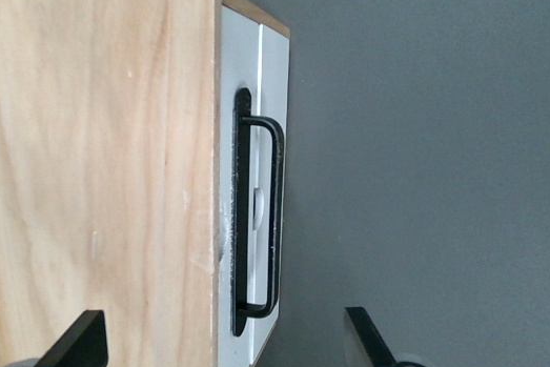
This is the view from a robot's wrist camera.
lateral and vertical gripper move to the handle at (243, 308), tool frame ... 0.2 centimeters to the right / 6.2 centimeters down
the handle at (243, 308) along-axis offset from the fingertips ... 17.7 centimeters
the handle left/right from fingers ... 0.2 centimeters to the right
